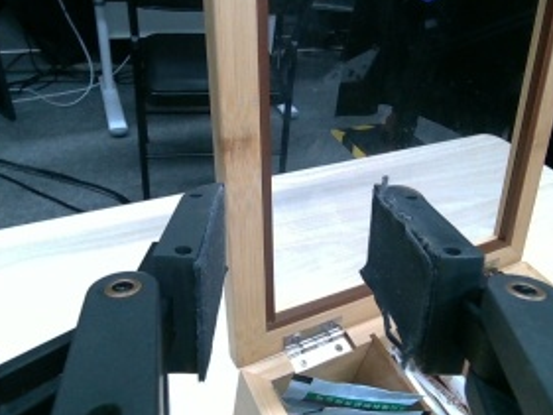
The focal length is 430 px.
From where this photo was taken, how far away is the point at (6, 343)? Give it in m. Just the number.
0.29

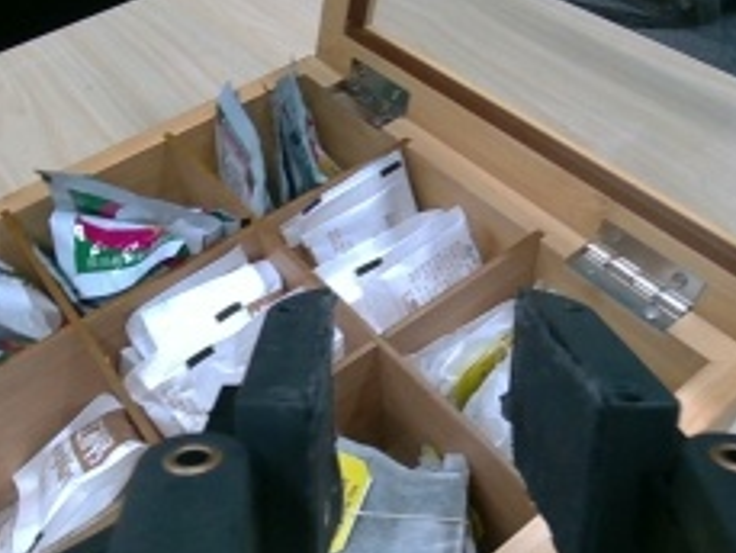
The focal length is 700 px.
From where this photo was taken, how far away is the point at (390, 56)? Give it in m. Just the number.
0.29

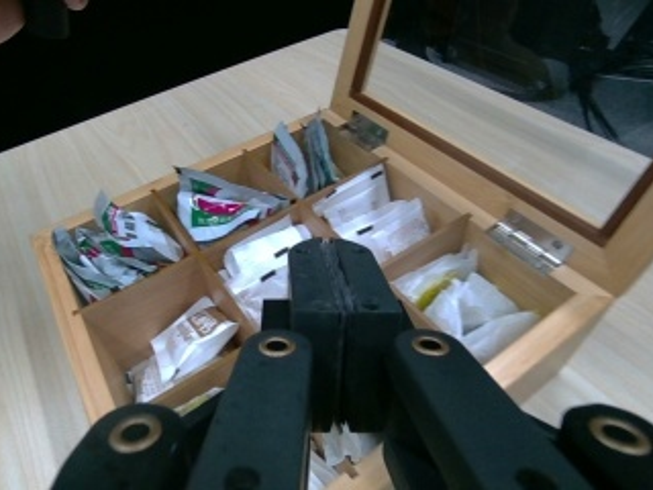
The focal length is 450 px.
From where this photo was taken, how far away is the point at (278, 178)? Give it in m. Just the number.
0.28

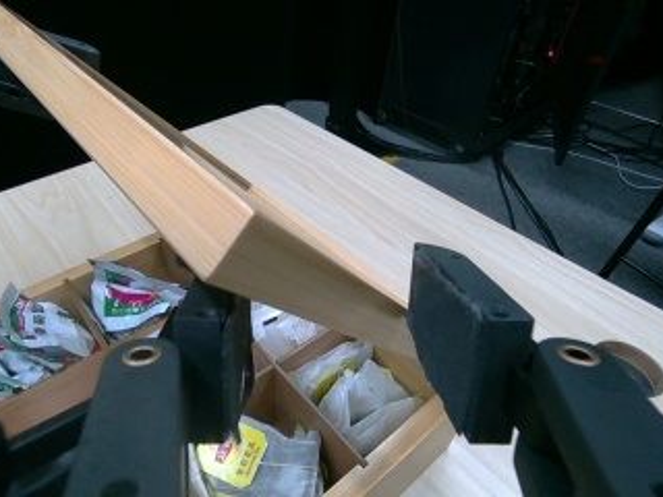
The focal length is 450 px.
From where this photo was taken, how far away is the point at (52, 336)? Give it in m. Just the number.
0.25

